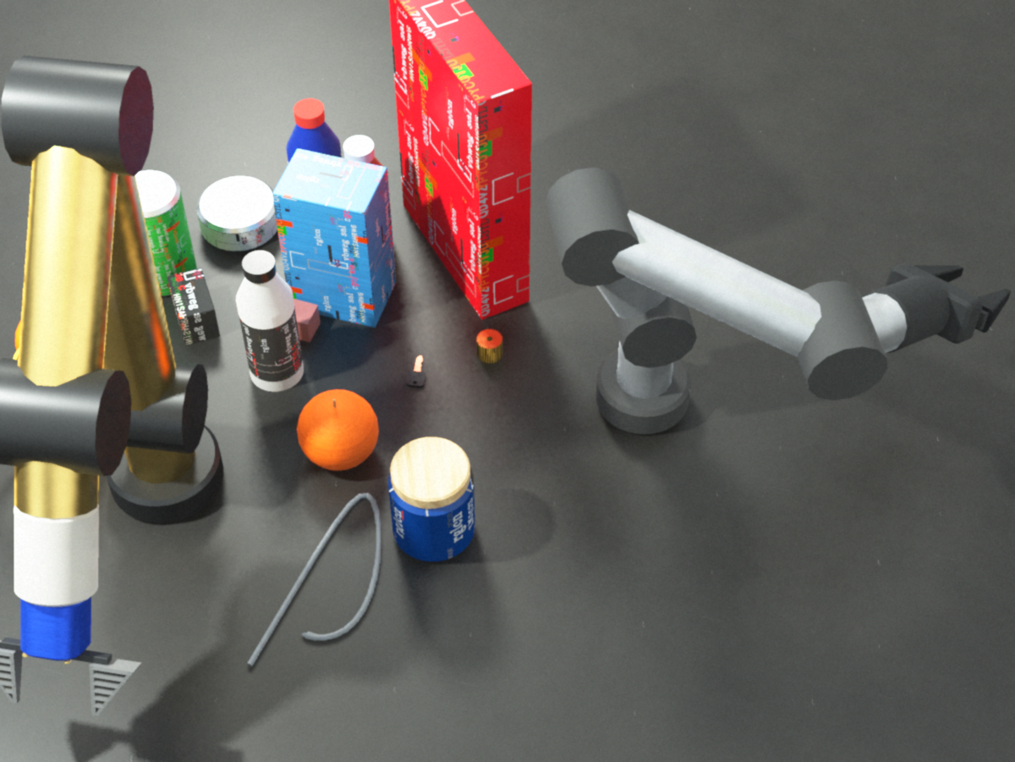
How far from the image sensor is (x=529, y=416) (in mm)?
1628

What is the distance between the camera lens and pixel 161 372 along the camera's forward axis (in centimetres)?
143.4

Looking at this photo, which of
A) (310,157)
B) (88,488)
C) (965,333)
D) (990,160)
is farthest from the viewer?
(990,160)

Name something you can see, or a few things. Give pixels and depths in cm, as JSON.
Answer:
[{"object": "box", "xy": [337, 235], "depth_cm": 160.9}, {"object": "cube", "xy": [306, 319], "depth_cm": 167.1}]

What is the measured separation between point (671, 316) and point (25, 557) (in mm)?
591

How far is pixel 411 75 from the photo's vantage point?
162.0cm

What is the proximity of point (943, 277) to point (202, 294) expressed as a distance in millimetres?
723

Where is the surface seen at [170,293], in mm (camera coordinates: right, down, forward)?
(-347, -90, 1722)

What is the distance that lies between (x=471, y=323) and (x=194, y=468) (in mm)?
329

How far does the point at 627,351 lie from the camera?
151.9cm

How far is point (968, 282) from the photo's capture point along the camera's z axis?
68.46 inches

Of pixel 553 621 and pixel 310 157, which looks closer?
pixel 553 621

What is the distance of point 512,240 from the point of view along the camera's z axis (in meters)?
1.639

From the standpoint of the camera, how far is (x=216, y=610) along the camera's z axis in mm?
1490

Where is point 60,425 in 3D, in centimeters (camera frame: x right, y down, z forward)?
(-32.7, 3.2, 122.3)

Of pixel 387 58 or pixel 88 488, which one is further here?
pixel 387 58

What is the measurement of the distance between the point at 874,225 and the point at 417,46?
1.789 ft

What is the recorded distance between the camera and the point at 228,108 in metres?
1.910
